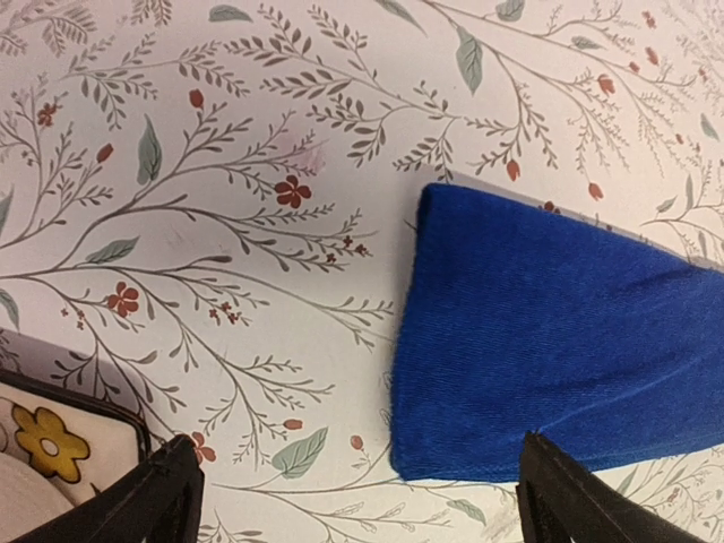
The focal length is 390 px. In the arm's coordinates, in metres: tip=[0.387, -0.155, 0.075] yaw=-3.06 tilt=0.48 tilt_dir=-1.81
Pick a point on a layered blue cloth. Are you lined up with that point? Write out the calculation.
Layered blue cloth: at (549, 322)
Where the gripper would land: (333, 383)
Offset right in the picture ≈ 0.106 m
Offset up in the picture ≈ 0.023 m
Picture right, in the arm's axes = (cos(yaw), sin(yaw)) = (cos(-3.06), sin(-3.06)) = (-0.997, -0.082)
Picture up, in the arm's axes = (-sin(yaw), cos(yaw)) = (0.082, -0.997)
Move = offset right × picture right + offset up × picture up = 0.106 × (-0.997, -0.082) + 0.023 × (0.082, -0.997) = (-0.104, -0.032) m
New position = tip + move = (0.387, -0.155) + (-0.104, -0.032) = (0.283, -0.187) m
Length of the move = √((-0.104)² + (-0.032)²) = 0.109 m
Lined up (within 0.02 m)? 0.109 ≥ 0.02, so no
